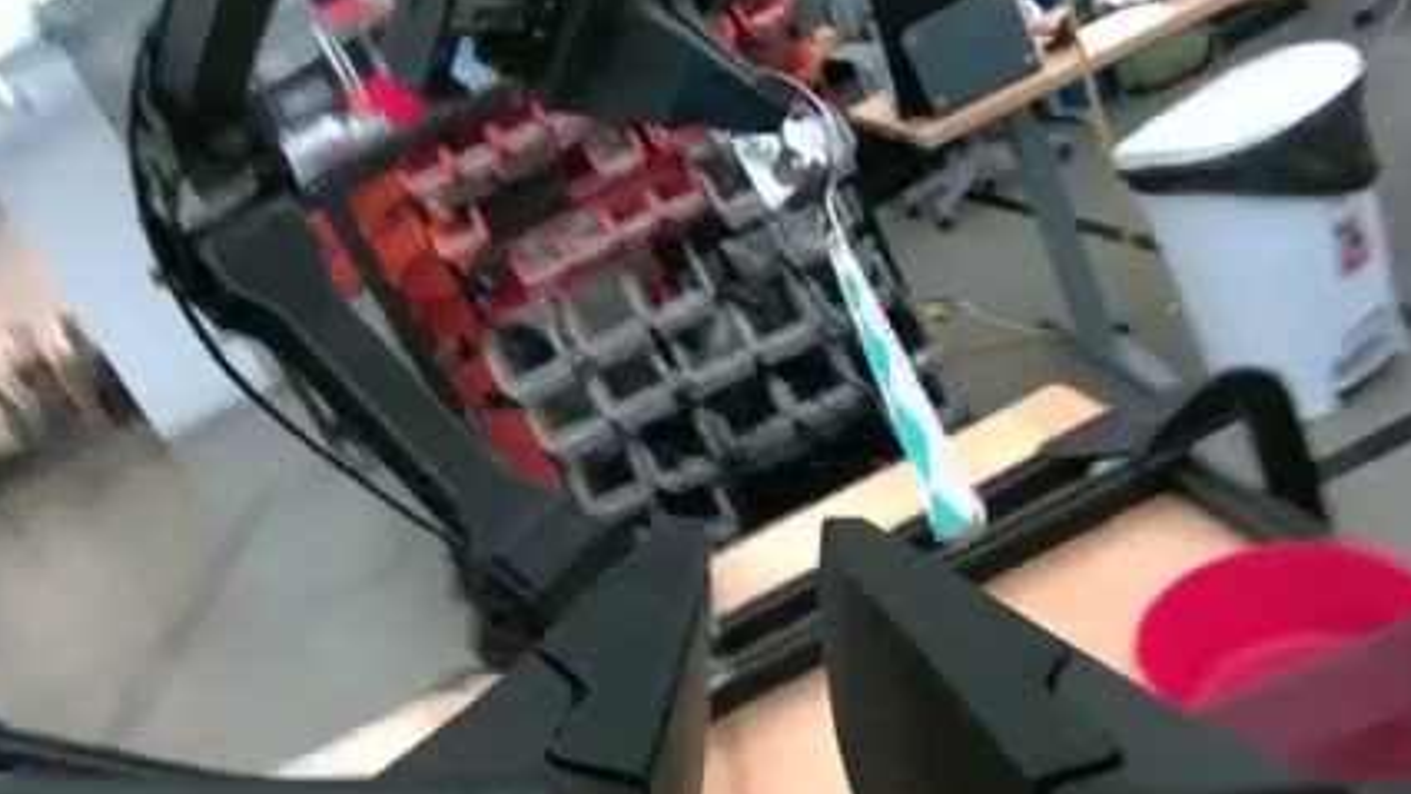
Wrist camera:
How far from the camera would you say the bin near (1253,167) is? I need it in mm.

1853 mm

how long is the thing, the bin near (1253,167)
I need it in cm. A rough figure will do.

64 cm

